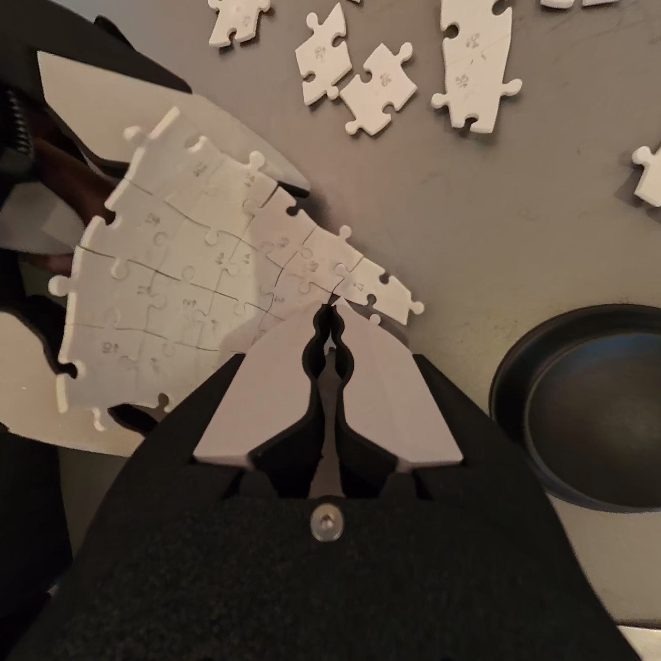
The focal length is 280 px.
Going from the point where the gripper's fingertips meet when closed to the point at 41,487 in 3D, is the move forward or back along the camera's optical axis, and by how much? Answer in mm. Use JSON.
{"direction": "forward", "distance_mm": 70}

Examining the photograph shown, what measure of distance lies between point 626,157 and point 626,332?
0.230ft

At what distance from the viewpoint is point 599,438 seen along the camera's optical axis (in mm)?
112

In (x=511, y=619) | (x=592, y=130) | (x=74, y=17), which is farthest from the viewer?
(x=592, y=130)

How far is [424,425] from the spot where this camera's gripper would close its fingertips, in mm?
84

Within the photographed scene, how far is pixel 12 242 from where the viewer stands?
9.9 cm

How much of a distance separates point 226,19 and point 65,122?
0.117 m

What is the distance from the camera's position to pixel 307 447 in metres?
0.071

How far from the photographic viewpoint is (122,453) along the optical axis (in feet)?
0.361

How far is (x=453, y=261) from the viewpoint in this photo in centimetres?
13.2

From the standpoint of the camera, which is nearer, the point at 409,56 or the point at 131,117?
the point at 131,117

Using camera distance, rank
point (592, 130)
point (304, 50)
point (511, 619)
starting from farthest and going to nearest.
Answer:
1. point (304, 50)
2. point (592, 130)
3. point (511, 619)

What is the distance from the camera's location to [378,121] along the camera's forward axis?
130mm

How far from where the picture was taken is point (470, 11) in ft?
0.379

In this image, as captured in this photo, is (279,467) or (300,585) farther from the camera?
(279,467)

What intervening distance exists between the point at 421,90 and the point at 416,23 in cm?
2.8

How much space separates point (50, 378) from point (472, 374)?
169 millimetres

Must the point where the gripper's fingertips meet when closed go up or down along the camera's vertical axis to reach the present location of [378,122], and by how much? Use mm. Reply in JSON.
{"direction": "up", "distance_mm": 87}

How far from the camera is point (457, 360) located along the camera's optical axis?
0.135 meters

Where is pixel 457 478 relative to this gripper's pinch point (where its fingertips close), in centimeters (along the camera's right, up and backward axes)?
(2.8, -4.2, 8.3)

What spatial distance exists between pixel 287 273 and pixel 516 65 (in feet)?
0.432

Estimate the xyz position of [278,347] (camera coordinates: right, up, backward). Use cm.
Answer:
(-1.8, -0.6, -9.7)

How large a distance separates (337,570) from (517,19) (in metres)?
0.197

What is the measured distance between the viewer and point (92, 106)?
0.286 feet

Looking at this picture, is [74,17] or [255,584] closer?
[255,584]

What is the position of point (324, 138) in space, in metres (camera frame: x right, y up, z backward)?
(-0.003, 0.098, -0.141)

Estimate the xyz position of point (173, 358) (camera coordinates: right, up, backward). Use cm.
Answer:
(-6.5, -1.1, -11.4)
